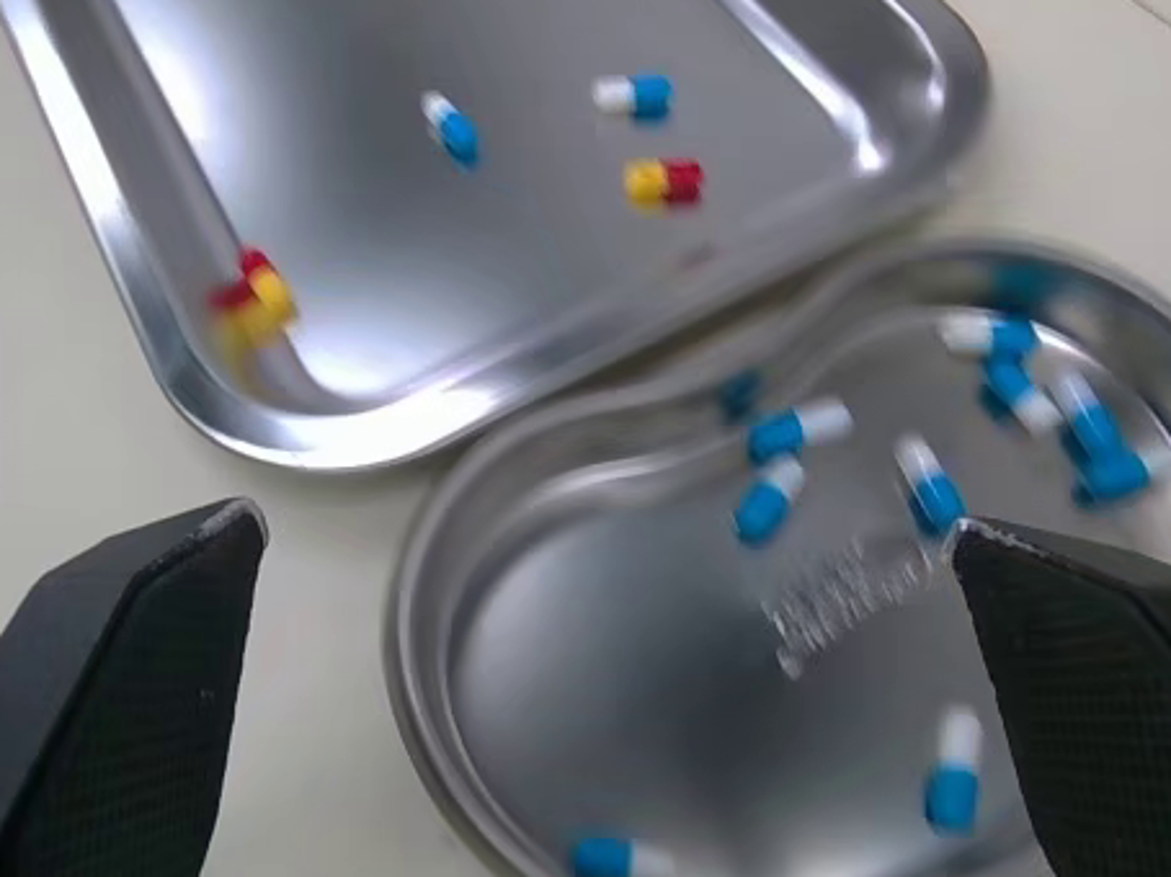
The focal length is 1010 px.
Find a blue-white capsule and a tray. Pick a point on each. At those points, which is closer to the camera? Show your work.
Blue-white capsule: at (955, 777), depth ≈ 18.1 cm
Tray: at (220, 130), depth ≈ 28.7 cm
Depths: 18.1 < 28.7
Answer: blue-white capsule
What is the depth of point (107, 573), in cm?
7.5
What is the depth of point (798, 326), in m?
0.224
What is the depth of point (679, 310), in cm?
22.3
